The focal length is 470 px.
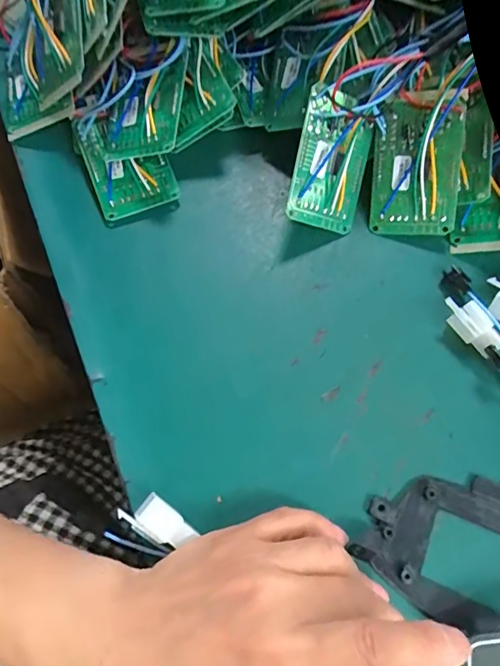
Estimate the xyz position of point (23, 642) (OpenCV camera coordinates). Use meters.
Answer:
(-0.085, 0.117, 0.179)

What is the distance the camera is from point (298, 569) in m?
0.197

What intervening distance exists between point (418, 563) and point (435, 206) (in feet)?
0.648

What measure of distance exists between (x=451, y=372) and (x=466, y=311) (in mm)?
35

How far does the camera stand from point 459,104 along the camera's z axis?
271 millimetres

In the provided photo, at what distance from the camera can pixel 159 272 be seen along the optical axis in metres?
0.281

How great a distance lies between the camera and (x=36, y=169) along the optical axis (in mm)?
316

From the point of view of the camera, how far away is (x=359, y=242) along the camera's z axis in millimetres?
292

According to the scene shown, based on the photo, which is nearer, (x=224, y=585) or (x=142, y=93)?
(x=224, y=585)

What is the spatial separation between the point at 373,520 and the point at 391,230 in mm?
170

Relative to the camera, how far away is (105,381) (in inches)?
10.27

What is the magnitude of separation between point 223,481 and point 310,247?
0.147 m

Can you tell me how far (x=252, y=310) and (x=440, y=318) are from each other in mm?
109

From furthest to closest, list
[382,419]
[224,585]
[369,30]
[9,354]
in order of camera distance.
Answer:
[9,354] → [369,30] → [382,419] → [224,585]

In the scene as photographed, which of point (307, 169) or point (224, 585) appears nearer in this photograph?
point (224, 585)

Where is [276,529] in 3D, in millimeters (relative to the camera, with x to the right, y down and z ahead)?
(12, 89, 215)

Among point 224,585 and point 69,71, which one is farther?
point 69,71

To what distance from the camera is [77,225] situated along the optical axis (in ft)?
0.979

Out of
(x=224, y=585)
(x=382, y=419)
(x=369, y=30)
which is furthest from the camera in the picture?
(x=369, y=30)

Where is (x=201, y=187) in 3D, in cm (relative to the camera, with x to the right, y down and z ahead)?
(-3.1, -9.3, 30.5)

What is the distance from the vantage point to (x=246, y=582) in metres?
0.187

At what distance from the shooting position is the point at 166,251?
28.6 centimetres

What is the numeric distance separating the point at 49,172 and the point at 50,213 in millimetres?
31
